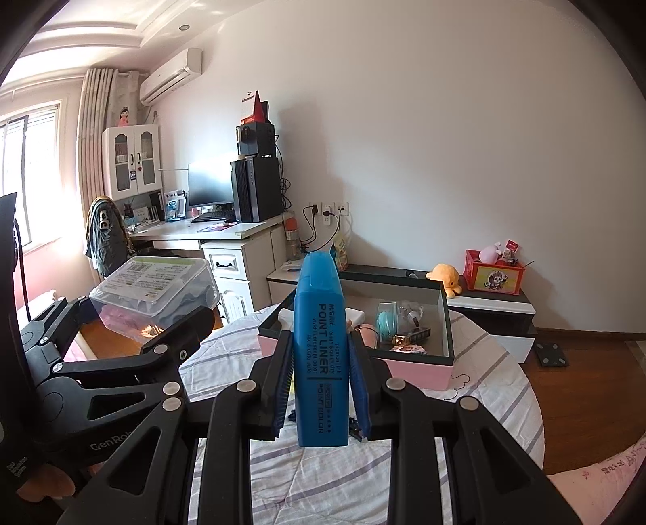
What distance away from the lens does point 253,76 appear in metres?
1.303

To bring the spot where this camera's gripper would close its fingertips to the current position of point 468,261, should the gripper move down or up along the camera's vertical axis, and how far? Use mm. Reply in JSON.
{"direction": "up", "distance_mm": 119}

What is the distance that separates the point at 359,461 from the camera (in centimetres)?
20.7

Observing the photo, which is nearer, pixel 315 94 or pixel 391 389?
pixel 391 389

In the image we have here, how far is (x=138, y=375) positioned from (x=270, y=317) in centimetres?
30.6

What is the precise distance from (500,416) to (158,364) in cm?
35.1

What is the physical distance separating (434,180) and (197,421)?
1.451m

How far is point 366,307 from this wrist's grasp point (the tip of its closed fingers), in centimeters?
37.6

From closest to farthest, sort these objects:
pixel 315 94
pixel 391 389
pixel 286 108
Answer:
pixel 391 389 → pixel 315 94 → pixel 286 108

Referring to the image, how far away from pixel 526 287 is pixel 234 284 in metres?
1.772

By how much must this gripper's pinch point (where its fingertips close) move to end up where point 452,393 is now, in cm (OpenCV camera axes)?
(17.8, 12.1, 14.2)

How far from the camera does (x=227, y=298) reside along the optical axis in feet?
4.435

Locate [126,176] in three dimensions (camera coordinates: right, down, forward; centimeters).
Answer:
(-173.3, -90.0, 160.8)

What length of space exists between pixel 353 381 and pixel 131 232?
7.513ft

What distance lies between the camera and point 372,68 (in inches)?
41.62

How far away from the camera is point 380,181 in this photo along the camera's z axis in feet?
4.331

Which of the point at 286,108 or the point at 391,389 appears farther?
the point at 286,108

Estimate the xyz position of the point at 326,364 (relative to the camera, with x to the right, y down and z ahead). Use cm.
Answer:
(0.4, 3.7, 10.2)

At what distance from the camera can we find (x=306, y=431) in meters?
0.094

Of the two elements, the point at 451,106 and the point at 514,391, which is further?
the point at 451,106

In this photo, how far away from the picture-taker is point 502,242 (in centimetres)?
115.7

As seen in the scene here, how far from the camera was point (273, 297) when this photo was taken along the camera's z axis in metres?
1.421

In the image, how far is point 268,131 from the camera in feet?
4.182

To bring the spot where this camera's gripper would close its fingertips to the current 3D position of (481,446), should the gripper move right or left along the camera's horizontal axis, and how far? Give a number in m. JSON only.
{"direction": "right", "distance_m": 0.042}

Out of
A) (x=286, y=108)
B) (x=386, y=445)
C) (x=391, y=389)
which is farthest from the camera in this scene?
(x=286, y=108)

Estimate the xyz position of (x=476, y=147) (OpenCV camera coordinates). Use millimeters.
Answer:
(872, -713, 1035)

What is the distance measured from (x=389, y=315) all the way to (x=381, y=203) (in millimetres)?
1134
